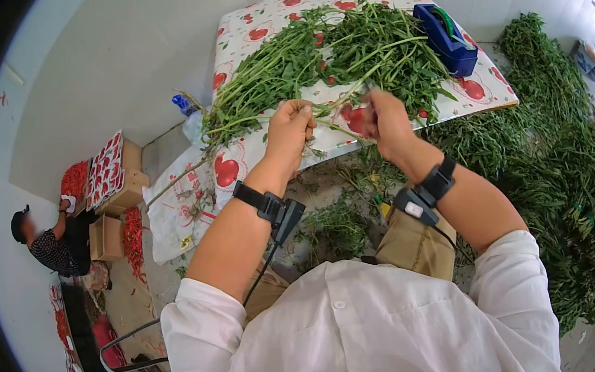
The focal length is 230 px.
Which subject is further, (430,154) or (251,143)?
(251,143)

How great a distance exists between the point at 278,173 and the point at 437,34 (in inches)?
19.10

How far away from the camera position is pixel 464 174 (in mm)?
243

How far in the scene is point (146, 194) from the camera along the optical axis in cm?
118.1

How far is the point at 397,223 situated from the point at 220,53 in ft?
2.38

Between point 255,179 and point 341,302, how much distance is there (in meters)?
0.19

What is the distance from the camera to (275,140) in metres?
0.33

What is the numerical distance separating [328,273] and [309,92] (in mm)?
373

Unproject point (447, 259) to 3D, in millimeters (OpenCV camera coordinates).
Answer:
(293, 145, 362)

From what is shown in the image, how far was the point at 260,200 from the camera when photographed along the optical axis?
0.30 m

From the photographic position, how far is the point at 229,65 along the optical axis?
23.31 inches

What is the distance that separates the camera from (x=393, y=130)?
0.926 feet

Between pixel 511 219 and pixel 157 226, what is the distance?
1419 millimetres

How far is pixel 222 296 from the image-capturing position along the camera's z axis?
244 mm

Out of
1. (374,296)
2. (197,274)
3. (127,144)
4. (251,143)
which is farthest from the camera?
(127,144)

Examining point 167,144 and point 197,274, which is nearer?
point 197,274

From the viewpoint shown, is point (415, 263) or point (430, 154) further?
point (415, 263)

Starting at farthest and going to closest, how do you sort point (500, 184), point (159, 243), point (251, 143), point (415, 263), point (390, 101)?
point (159, 243), point (500, 184), point (251, 143), point (415, 263), point (390, 101)

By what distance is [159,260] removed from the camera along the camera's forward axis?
1.02 meters

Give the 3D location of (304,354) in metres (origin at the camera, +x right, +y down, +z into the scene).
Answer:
(0.002, 0.155, 0.168)

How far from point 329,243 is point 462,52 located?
2.576ft

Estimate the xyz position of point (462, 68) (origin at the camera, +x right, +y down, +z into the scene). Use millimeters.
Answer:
(373, -283, 372)

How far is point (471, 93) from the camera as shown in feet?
1.25
